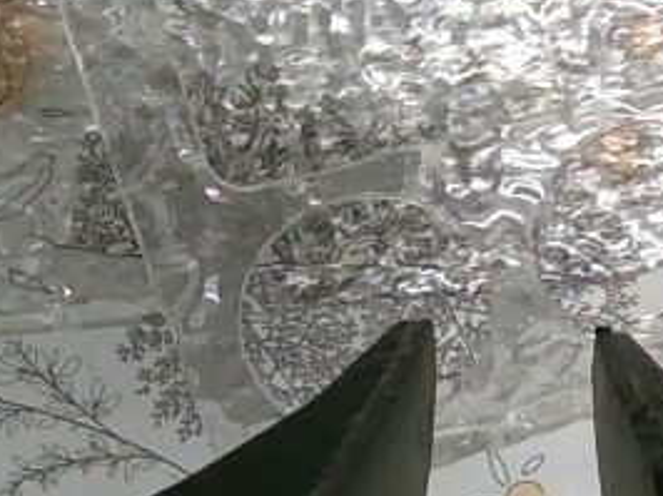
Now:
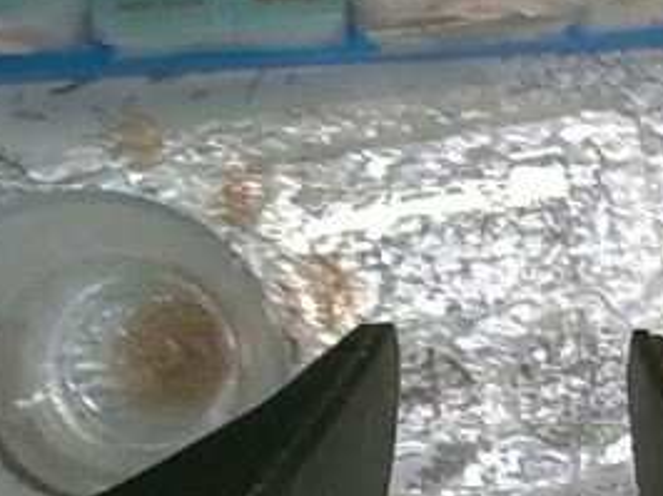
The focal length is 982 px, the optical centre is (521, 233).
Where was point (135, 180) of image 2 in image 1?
out of view
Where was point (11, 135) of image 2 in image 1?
out of view
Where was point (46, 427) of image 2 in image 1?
out of view
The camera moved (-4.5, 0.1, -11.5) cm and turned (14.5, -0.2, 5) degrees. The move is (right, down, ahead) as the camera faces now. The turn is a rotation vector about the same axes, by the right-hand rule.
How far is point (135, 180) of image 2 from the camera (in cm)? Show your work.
In image 1: out of view, so can't triangulate
Depth ≈ 30.6 cm
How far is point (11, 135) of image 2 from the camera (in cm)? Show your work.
In image 1: out of view, so can't triangulate
Depth ≈ 29.9 cm
